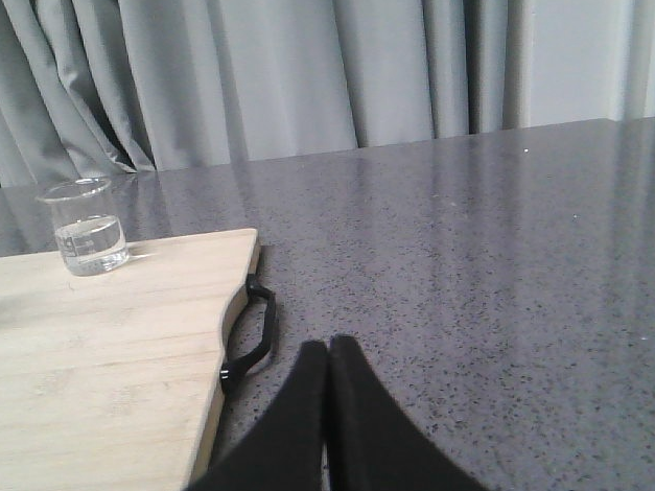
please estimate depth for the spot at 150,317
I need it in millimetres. ~310 mm.
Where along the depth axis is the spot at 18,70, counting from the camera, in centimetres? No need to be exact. ~69 cm.
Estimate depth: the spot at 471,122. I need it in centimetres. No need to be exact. ~74 cm.
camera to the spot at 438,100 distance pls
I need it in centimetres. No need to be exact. ~72 cm.
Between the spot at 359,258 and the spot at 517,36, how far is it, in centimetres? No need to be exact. ~47 cm.
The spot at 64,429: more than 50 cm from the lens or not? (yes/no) No.
